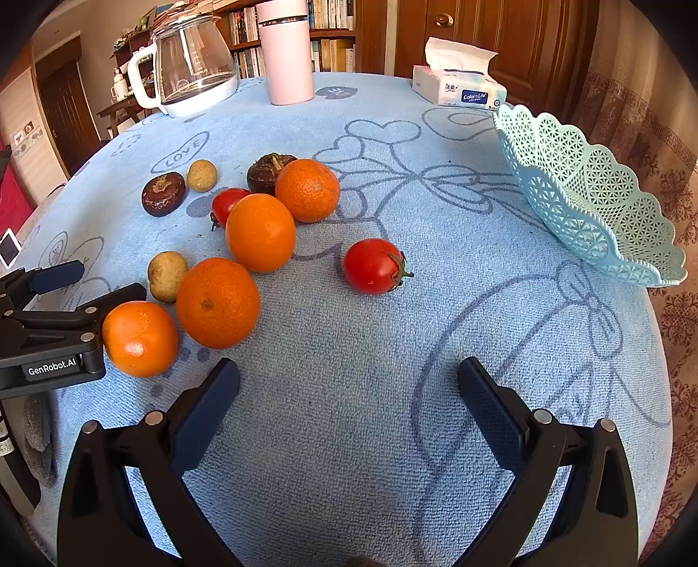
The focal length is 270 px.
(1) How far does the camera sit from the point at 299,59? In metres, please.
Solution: 0.252 m or so.
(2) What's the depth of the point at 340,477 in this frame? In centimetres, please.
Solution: About 8.3 cm from the camera.
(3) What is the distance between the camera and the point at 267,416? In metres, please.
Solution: The depth is 0.097 m.
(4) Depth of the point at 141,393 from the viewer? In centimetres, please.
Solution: Estimated at 9.6 cm.
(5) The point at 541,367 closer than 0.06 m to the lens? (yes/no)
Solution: No.
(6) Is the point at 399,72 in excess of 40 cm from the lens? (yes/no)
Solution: Yes.
